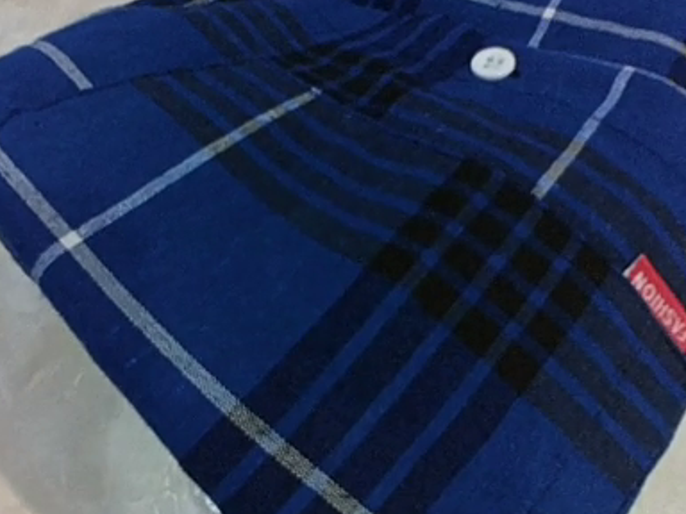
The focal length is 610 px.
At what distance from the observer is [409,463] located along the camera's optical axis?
101mm

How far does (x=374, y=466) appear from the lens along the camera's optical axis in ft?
0.328

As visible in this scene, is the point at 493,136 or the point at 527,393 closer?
the point at 527,393

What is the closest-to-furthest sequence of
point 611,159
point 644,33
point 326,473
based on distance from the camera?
1. point 326,473
2. point 611,159
3. point 644,33

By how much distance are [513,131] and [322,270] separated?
0.192 feet

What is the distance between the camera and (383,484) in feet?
0.325

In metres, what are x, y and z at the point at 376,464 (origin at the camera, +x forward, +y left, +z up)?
(0.100, -0.006, -0.036)

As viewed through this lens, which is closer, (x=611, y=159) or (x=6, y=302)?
(x=611, y=159)

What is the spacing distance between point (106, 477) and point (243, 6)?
14.0 centimetres

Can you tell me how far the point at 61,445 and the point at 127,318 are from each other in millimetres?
67

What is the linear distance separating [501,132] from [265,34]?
0.073m

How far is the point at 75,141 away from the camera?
0.123 m

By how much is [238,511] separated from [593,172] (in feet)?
0.332

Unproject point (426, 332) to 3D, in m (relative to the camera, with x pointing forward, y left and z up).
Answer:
(0.110, -0.015, -0.014)

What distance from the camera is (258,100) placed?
0.467ft

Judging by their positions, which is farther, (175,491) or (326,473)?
(175,491)

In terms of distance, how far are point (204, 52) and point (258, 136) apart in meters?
0.035

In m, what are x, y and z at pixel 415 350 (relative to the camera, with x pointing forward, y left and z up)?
(0.109, -0.013, -0.017)

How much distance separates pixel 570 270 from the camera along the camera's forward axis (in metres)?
0.117

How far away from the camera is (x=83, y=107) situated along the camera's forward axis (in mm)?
128

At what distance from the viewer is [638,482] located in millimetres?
111

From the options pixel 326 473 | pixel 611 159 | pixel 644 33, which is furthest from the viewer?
pixel 644 33

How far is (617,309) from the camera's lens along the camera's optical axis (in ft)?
0.380
